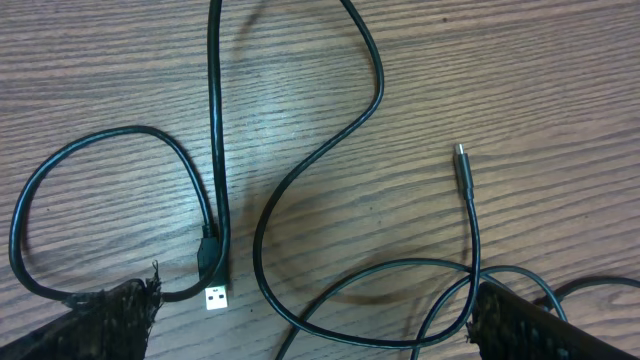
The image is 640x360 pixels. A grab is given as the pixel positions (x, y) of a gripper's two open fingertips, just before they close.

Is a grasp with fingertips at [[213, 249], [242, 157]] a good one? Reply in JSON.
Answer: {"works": false, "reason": "too_narrow"}

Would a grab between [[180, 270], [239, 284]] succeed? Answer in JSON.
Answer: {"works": false, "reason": "slips"}

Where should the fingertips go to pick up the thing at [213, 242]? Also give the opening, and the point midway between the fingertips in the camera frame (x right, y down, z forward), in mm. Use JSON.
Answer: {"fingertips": [[196, 196], [258, 211]], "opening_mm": 35, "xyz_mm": [-49, 14, 178]}

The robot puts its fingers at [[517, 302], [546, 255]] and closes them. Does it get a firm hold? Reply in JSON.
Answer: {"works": true}

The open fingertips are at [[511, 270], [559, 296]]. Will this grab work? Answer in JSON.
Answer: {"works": false, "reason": "slips"}

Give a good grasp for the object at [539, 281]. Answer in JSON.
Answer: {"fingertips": [[521, 297], [544, 263]]}

